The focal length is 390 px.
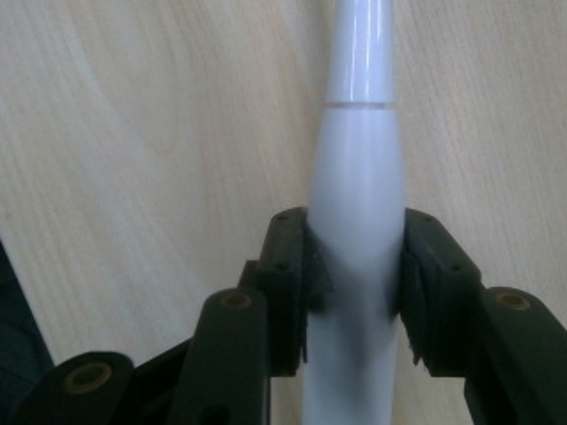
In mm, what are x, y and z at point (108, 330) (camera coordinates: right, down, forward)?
(-60, 41, 139)

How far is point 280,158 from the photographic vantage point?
12.5 cm

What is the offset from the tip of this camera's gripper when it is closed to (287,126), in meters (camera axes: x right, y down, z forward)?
(-0.016, -0.034, 0.012)

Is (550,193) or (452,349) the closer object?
(452,349)

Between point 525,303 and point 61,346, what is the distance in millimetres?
146

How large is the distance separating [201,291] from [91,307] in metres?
0.04

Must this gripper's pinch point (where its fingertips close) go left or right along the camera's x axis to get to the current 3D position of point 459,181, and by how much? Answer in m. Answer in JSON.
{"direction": "right", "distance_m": 0.039}

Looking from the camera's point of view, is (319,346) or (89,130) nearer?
(319,346)

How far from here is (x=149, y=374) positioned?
0.215 feet

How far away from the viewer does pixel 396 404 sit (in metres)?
0.14

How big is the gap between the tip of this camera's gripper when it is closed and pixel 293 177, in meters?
0.03

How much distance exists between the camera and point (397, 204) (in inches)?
3.33

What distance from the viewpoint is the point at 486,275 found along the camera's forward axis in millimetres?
125

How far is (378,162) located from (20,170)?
117 mm

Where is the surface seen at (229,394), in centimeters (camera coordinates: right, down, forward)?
(-0.7, 2.4, 5.1)

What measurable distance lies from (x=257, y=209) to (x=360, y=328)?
55 millimetres

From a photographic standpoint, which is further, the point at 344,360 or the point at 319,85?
the point at 319,85

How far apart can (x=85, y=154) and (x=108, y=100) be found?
1.9cm

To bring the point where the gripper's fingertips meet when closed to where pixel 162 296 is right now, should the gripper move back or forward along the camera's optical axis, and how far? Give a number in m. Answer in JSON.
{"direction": "forward", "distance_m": 0.024}

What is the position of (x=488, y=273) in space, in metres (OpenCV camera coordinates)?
(0.069, 0.021, 0.125)

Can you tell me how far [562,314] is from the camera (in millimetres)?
125

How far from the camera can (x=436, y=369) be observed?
74 millimetres

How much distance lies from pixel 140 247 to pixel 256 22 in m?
0.08

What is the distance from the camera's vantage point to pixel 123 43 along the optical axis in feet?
0.40

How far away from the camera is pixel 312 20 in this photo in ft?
0.38
